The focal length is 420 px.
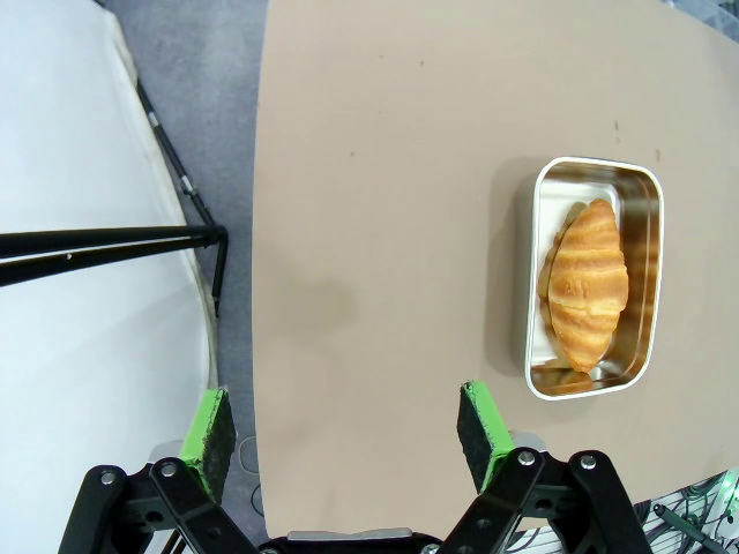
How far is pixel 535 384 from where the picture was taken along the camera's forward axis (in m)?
0.330

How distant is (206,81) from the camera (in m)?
1.065

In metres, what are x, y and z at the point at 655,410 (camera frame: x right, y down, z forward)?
(0.322, 0.136, 0.365)

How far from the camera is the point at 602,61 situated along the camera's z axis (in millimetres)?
308

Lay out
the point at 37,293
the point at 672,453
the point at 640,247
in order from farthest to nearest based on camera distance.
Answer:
the point at 37,293 → the point at 672,453 → the point at 640,247

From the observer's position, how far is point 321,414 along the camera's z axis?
1.157 feet

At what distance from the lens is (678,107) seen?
1.030 feet

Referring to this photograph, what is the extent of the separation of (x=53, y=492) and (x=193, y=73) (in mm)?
1118

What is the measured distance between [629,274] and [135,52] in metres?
1.397

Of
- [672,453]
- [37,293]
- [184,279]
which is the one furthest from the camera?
[184,279]

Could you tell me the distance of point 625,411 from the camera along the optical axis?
36.3 cm

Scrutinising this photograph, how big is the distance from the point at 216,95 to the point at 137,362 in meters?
0.766

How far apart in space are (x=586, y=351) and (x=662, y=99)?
0.267m

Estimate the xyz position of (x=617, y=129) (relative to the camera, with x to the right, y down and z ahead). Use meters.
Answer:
(0.237, -0.144, 0.318)

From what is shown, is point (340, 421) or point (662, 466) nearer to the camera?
point (340, 421)

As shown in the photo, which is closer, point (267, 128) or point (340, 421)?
point (267, 128)

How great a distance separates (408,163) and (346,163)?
0.159 ft

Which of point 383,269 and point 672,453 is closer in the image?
point 383,269

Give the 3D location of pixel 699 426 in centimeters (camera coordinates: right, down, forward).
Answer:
(41.6, 17.2, 37.3)

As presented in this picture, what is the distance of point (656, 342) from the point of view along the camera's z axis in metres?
0.351

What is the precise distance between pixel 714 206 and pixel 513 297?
26.8 centimetres

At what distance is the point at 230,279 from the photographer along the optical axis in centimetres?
116.2

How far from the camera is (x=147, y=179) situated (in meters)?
1.038
